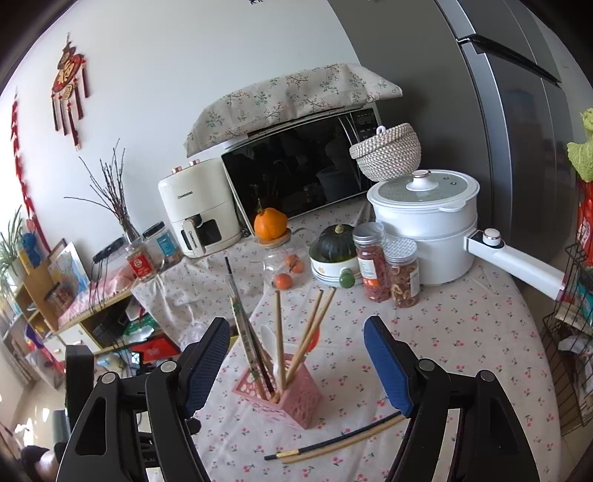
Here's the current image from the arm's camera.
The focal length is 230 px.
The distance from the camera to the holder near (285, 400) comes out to 0.216 meters.
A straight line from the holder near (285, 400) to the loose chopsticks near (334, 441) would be 0.102 meters long.
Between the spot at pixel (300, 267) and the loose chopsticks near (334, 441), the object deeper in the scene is the spot at pixel (300, 267).
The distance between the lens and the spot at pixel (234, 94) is 0.443 meters.
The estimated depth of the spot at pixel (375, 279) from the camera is 0.395 meters.
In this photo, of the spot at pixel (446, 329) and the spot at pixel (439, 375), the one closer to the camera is the spot at pixel (439, 375).
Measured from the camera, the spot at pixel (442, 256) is 0.343 meters away.
